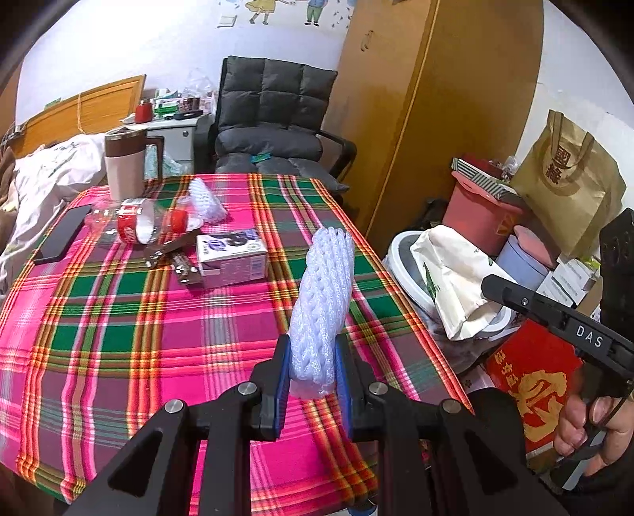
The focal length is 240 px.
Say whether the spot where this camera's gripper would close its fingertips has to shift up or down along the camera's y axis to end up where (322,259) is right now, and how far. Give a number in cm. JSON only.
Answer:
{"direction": "up", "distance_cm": 4.6}

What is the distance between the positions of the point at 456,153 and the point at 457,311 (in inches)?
27.41

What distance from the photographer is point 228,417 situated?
6.1 centimetres

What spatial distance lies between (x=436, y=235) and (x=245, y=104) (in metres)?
0.846

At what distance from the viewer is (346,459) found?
139 mm

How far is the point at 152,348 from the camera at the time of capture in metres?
0.171

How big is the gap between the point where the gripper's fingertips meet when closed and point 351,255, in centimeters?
6.3

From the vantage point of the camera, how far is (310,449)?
142 mm

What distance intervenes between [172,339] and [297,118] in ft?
2.966

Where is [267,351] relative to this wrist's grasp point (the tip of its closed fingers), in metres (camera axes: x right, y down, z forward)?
(-0.040, 0.028, 0.069)

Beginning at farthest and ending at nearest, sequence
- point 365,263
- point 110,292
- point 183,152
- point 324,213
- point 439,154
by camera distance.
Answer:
point 183,152 > point 439,154 > point 324,213 > point 365,263 > point 110,292

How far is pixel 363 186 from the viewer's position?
2.467 feet

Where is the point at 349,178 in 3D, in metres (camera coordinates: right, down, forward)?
(0.132, -0.371, 0.849)

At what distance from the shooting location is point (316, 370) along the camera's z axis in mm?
97

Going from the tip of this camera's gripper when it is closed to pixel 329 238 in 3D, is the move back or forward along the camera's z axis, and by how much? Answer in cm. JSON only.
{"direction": "forward", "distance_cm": 2.9}

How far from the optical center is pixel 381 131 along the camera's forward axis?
0.622m

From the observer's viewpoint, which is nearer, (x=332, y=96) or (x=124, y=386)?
(x=124, y=386)

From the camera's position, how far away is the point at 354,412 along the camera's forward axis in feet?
0.226

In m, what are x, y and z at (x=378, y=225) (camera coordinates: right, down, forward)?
(0.209, -0.169, 0.763)

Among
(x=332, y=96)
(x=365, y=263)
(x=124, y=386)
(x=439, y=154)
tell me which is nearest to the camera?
(x=124, y=386)

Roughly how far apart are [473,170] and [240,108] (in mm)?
797

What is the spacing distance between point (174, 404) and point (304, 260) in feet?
0.820

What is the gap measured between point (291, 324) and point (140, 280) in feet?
0.699

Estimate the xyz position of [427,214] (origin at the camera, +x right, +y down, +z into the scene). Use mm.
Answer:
(382, -212, 743)

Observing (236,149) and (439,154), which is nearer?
(439,154)

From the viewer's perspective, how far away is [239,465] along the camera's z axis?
44 millimetres
